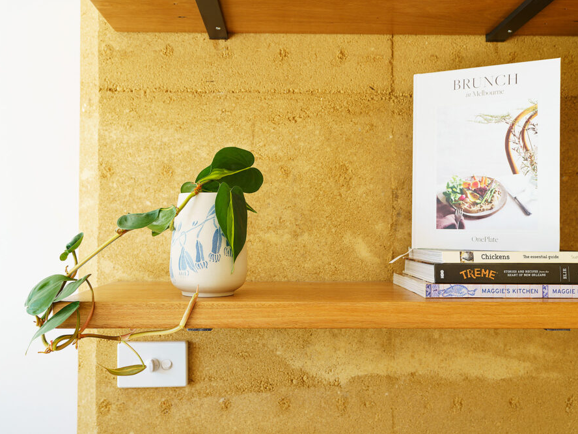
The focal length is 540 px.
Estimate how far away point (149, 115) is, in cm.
93.3
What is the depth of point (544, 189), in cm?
83.4
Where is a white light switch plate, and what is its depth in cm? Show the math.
Position in the image: (161, 358)
Edges: (118, 365), (187, 362)
Apparent span = √((187 − 118)² + (365 − 362)²) = 69 px
True span ≈ 11.5 cm
Depth = focal length × true span / apparent span = 540 × 11.5 / 69 = 90.0 cm
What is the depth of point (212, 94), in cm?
93.7
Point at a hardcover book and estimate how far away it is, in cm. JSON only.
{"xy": [511, 289], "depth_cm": 74.4}
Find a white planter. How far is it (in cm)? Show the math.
Position in the image: (202, 251)
Edges: (187, 193), (216, 295)
Apparent span = √((216 − 187)² + (295 − 193)²) = 106 px
True span ≈ 14.4 cm
Depth = focal length × true span / apparent span = 540 × 14.4 / 106 = 73.4 cm
